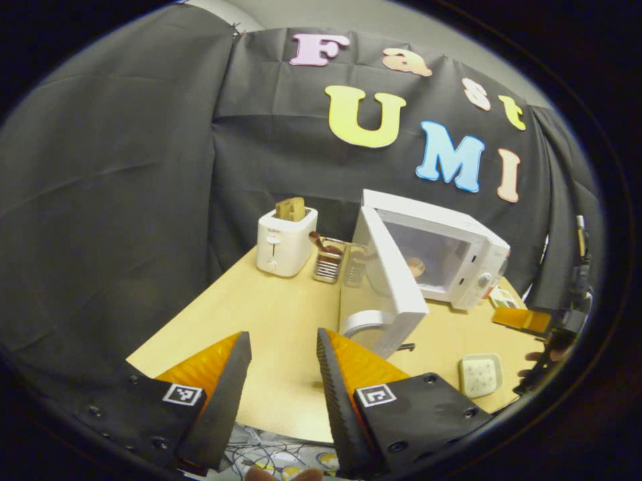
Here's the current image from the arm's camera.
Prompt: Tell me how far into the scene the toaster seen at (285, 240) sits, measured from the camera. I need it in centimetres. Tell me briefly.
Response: It's roughly 55.4 centimetres from the lens.

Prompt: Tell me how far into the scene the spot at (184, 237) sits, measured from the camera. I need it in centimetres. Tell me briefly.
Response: It's roughly 74.3 centimetres from the lens.

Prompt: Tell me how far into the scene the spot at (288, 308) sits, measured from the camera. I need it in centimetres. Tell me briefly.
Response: It's roughly 48.1 centimetres from the lens.

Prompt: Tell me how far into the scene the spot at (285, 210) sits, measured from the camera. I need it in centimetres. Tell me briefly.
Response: It's roughly 60.9 centimetres from the lens.

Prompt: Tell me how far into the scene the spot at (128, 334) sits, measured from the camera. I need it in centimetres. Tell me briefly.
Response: It's roughly 46.7 centimetres from the lens.

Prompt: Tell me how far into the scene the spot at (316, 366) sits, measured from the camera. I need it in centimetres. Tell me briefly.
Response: It's roughly 33.6 centimetres from the lens.

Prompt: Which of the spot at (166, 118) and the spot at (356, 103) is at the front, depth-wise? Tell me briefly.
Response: I'd say the spot at (166, 118).

